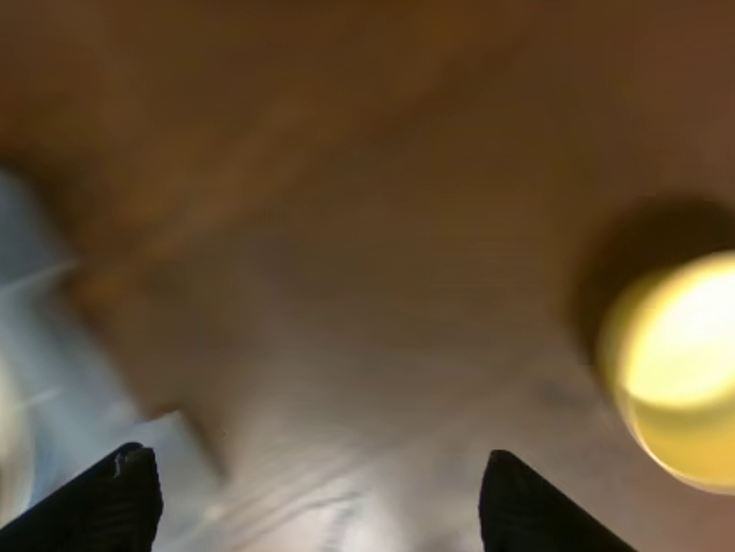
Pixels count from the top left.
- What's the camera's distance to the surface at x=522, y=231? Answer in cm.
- Its depth is about 33.6 cm.
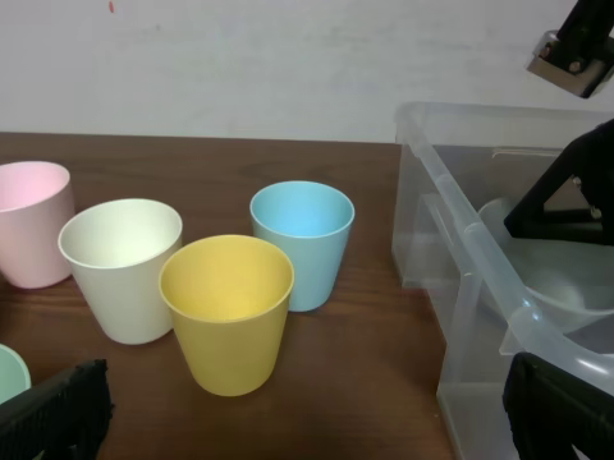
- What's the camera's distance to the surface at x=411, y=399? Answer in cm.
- Its depth is about 27.4 cm.
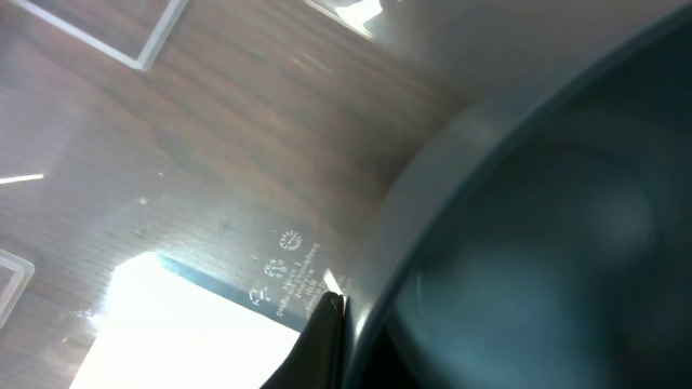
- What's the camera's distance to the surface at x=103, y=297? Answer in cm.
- Its depth is about 16.1 cm.
